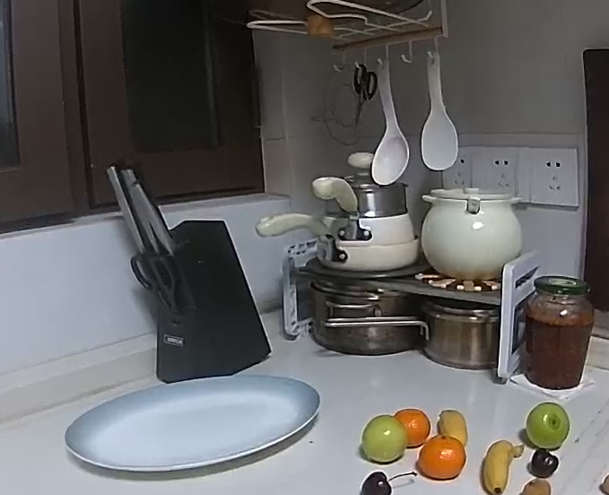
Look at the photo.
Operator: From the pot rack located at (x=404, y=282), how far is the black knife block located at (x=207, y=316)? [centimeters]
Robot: Approx. 30.0 centimetres.
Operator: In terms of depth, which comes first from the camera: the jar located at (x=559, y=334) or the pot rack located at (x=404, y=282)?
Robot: The jar.
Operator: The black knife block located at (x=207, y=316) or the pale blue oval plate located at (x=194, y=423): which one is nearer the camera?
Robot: The pale blue oval plate.
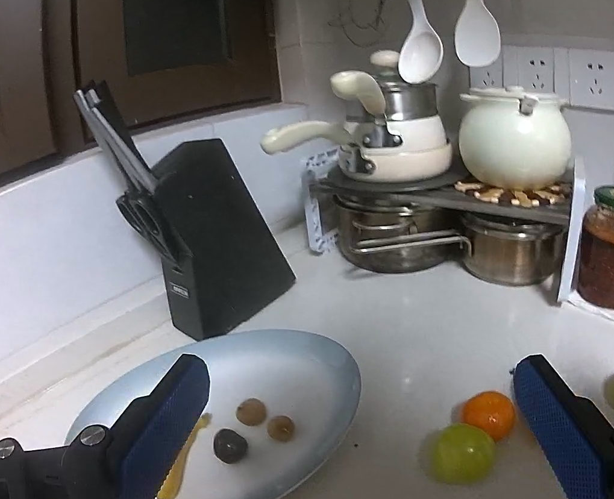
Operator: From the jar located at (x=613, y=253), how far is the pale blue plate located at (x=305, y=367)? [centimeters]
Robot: Approx. 37.8 centimetres.
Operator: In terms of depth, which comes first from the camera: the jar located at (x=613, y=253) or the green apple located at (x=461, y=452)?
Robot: The green apple.
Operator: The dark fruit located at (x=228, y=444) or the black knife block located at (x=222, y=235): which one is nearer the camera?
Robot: The dark fruit.
